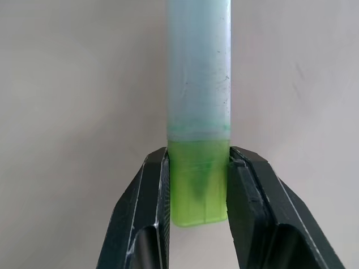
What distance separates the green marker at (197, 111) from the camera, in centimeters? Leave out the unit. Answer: 8
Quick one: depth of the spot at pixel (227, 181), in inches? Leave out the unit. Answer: 3
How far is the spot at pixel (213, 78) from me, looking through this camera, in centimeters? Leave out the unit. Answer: 8
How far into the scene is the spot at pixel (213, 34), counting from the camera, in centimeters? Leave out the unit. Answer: 8
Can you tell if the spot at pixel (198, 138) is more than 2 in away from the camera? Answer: yes
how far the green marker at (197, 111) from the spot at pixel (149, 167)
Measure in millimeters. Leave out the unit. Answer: 27
